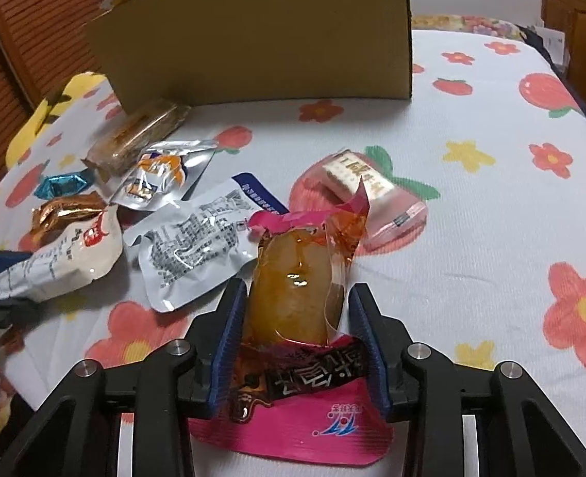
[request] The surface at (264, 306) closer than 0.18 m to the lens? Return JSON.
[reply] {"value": true}
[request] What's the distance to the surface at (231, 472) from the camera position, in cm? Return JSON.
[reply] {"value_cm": 9.5}
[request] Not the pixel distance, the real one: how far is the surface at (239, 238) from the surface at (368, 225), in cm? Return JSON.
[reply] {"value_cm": 6.0}
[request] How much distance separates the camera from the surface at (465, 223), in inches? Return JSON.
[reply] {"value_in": 5.5}
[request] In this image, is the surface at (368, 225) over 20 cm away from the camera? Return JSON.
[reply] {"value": false}
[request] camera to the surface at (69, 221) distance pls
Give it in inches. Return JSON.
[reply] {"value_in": 7.8}
